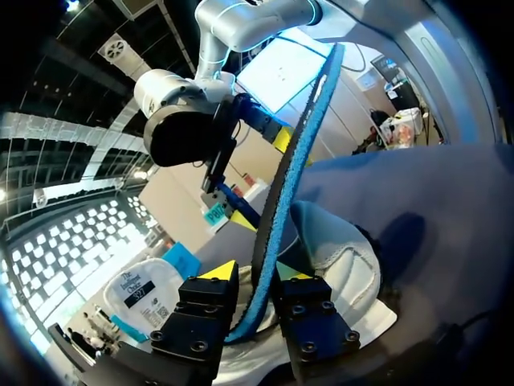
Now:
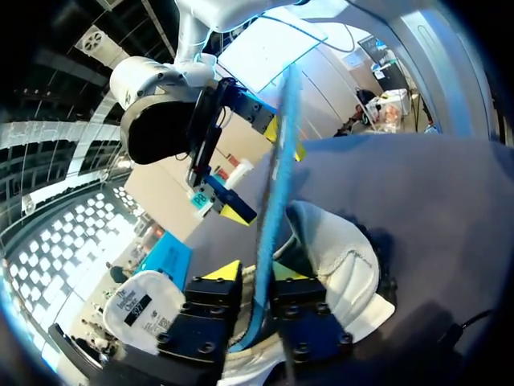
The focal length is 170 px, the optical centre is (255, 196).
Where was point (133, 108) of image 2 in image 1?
[157, 115]
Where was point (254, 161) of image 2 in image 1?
[269, 180]
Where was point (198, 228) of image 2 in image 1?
[209, 243]
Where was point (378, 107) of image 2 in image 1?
[392, 127]
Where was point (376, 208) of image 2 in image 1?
[382, 219]
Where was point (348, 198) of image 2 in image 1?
[356, 211]
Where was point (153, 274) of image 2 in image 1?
[160, 262]
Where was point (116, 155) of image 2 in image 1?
[133, 165]
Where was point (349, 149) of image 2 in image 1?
[359, 166]
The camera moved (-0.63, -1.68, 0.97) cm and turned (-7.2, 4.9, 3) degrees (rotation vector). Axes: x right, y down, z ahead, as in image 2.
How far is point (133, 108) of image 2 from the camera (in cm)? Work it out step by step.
Match in image 1: (157, 115)
Lens distortion: too large to triangulate
Depth by eye ~ 10.7 cm
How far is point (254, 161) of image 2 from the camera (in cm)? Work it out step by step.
Match in image 1: (269, 180)
Lens distortion: small
With the camera's turn undone = (269, 180) rotated by (7.2, -4.9, -3) degrees = (253, 158)
Shift in y = 158 - 161 = -3 px, too small to triangulate
Depth by eye ~ 204.7 cm
